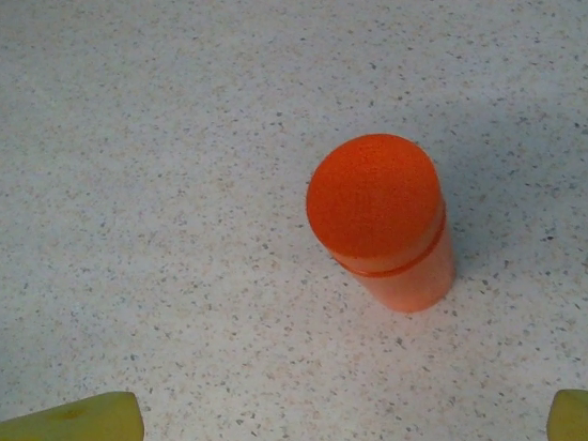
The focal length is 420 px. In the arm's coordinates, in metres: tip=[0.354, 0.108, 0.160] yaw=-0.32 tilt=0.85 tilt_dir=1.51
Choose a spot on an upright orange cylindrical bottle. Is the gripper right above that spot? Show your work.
Upright orange cylindrical bottle: at (380, 221)
Spot straight below the gripper: (421, 409)
Gap right in the image: about 0.003 m
Gap up in the image: about 0.063 m
Image right, in the arm's axes = (cos(yaw), sin(yaw)) = (cos(-0.32), sin(-0.32)) = (0.949, -0.315)
Image up, in the arm's axes = (-sin(yaw), cos(yaw)) = (0.315, 0.949)
Move = gap right * image right + gap up * image up = 0.003 * (0.949, -0.315) + 0.063 * (0.315, 0.949) = (0.023, 0.059) m
Goal = tip + move = (0.354, 0.108) + (0.023, 0.059) = (0.377, 0.167) m
Length of the move = sqrt(0.023^2 + 0.059^2) = 0.063 m
Lined up (within 0.02 m)? 0.063 >= 0.02, so no
